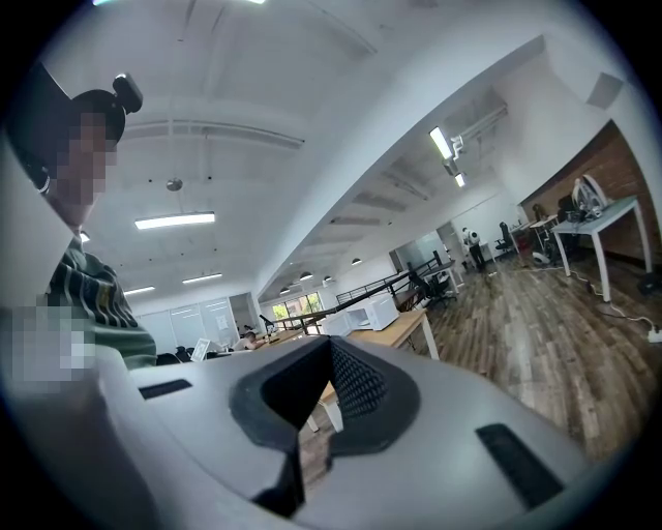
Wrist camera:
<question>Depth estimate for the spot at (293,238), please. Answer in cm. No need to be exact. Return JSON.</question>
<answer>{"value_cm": 266}</answer>
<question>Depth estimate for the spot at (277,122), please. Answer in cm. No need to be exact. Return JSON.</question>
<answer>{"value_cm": 156}</answer>
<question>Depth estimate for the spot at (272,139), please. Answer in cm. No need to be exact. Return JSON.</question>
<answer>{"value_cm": 177}</answer>
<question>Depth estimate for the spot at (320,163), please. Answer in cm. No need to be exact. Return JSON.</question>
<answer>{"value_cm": 184}</answer>
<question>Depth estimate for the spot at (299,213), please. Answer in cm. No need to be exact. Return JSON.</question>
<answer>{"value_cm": 241}</answer>
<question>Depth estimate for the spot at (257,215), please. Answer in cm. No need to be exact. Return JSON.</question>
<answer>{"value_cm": 365}</answer>
